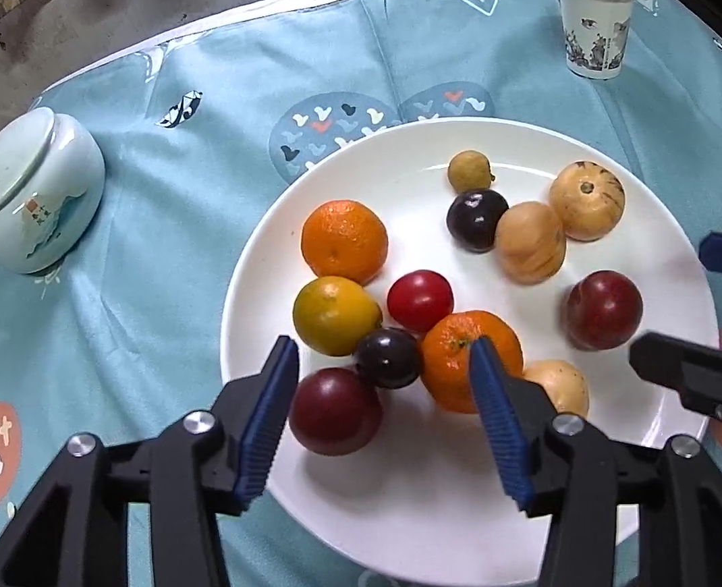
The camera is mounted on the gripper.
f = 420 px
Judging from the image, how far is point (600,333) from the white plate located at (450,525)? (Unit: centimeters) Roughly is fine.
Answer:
11 cm.
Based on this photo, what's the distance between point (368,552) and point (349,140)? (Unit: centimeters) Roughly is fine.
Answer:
25 cm.
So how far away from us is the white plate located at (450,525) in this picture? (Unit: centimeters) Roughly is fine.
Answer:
16 cm.
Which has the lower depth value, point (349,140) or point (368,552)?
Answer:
Point (368,552).
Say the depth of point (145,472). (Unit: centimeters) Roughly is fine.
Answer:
7 cm.
